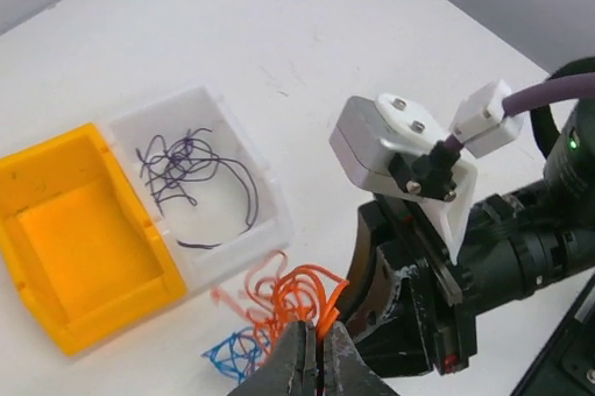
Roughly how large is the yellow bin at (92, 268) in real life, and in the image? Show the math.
True size ~ 18.3 cm
Edge pixels: (31, 148), (121, 327)
Size in pixels = sqrt((121 - 31)**2 + (327 - 148)**2) = 200 px
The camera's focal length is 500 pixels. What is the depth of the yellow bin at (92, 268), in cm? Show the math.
Distance from the camera = focal length * true size / size in pixels = 500 * 18.3 / 200 = 45.8 cm
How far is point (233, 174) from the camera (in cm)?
55.7
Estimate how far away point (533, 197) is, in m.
0.254
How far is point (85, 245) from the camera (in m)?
0.511
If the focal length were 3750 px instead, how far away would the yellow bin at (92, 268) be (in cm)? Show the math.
Distance from the camera = focal length * true size / size in pixels = 3750 * 18.3 / 200 = 343.1 cm
